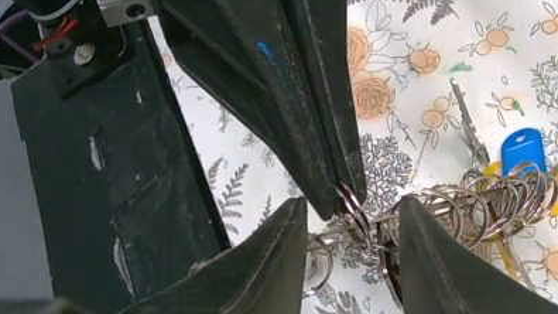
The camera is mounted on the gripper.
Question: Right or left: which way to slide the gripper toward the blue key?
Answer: right

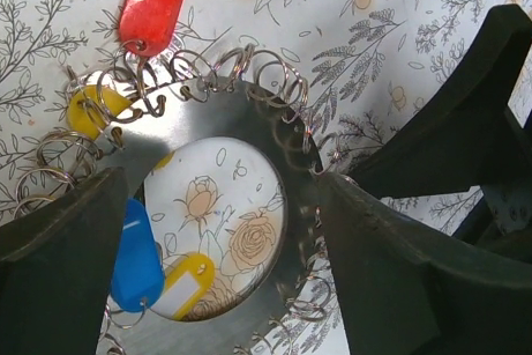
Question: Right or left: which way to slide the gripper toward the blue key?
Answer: left

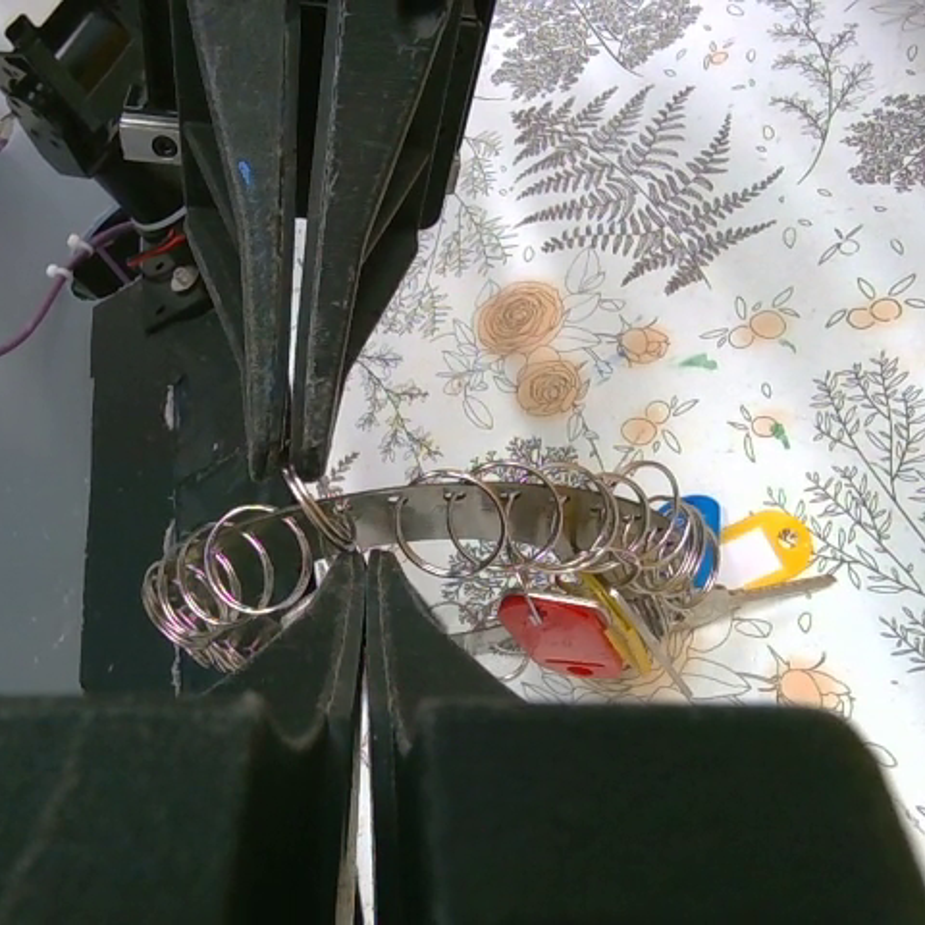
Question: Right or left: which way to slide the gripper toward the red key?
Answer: right

